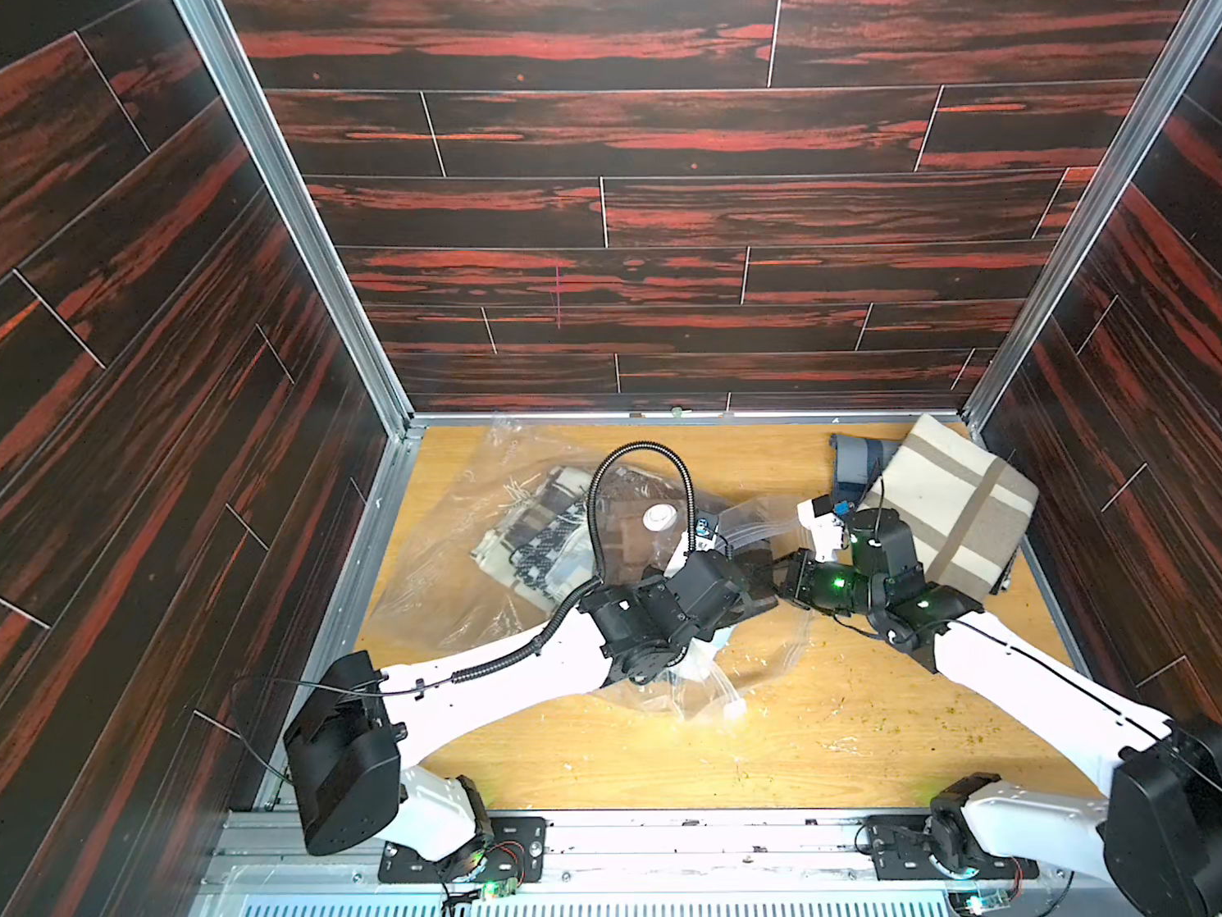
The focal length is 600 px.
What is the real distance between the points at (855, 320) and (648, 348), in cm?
37.7
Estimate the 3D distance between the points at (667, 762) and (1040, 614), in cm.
63.6
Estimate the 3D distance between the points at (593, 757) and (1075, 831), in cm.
55.5
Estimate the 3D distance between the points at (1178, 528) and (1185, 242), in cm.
36.2
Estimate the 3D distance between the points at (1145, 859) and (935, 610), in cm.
23.7
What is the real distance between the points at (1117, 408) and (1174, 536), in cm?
20.1
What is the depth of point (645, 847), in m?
0.770
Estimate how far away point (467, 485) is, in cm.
111.4
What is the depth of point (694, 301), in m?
1.022
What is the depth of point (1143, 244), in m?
0.827
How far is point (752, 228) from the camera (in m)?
0.924
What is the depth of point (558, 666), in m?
0.499
